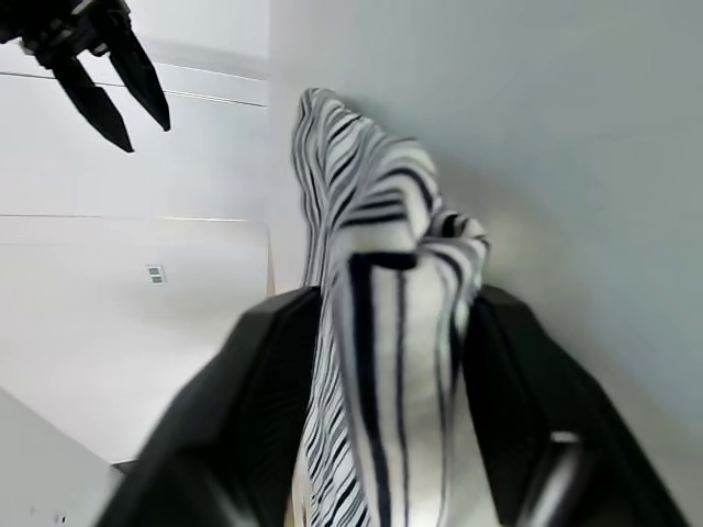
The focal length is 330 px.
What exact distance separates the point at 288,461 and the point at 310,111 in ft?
0.453

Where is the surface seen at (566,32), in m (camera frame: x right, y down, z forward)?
(0.048, -0.060, 0.079)

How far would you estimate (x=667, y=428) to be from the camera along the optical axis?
0.067m

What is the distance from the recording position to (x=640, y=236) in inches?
2.70

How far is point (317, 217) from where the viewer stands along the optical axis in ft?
0.485

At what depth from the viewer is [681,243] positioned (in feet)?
0.207

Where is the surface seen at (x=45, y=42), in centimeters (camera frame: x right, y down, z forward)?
(-24.4, -18.5, 24.8)

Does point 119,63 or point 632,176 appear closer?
point 632,176

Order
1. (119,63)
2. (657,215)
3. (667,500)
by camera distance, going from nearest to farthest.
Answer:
1. (667,500)
2. (657,215)
3. (119,63)

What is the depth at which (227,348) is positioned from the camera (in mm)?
65

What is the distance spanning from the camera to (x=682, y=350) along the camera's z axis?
64mm

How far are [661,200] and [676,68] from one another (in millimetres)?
25

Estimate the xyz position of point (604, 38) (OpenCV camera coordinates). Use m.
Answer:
(0.053, -0.053, 0.072)

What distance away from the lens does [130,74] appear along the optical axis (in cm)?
29.0

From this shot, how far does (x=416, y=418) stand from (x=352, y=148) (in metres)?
0.090

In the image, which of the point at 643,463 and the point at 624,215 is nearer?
the point at 643,463

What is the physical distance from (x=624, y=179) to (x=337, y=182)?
8.6 centimetres

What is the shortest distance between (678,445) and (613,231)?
0.045 metres

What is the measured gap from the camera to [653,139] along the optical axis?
6.6 cm

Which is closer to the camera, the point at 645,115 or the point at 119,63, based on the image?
the point at 645,115

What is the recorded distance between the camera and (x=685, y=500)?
0.065 meters

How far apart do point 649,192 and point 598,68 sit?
31 mm

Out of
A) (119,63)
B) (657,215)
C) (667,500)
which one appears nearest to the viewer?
(667,500)
